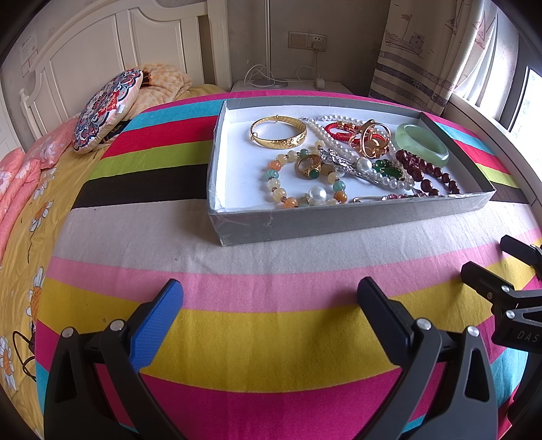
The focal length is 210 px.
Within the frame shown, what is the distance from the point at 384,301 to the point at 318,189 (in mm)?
89

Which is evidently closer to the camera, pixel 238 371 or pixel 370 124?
pixel 238 371

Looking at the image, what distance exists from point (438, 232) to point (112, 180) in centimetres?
32.5

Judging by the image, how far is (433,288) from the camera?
0.110m

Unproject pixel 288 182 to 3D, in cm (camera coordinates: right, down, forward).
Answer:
(1.5, -3.8, 16.1)

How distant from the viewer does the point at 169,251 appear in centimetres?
13.0

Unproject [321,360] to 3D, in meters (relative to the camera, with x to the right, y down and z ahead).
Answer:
(0.028, 0.069, 0.093)

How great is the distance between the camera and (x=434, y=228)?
13.8cm

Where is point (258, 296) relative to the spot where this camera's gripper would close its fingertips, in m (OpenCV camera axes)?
(-0.006, 0.003, -0.016)

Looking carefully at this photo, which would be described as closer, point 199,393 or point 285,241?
point 199,393

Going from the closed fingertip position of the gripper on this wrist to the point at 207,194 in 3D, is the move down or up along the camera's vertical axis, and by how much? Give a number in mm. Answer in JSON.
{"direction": "up", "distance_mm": 55}

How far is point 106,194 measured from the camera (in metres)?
0.165

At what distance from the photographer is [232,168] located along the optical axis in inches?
6.82

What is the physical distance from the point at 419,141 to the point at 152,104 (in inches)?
29.95

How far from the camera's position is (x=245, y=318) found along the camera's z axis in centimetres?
10.7

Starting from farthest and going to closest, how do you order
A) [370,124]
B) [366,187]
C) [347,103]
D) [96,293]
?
[347,103] → [370,124] → [366,187] → [96,293]

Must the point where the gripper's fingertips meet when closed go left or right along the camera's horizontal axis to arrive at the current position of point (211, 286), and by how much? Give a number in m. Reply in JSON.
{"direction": "left", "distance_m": 0.034}

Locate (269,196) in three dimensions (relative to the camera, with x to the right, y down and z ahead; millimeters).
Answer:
(0, -25, 153)

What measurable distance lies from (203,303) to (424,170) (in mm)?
226

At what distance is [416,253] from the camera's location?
127 mm

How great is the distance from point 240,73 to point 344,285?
3.178 ft

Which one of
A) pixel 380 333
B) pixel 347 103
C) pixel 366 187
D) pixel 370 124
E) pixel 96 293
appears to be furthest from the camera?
pixel 347 103

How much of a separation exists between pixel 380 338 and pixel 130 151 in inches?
11.79

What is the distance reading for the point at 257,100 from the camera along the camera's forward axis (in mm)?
211

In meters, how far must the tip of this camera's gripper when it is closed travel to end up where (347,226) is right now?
0.064

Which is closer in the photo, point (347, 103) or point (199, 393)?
point (199, 393)

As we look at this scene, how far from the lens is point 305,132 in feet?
0.638
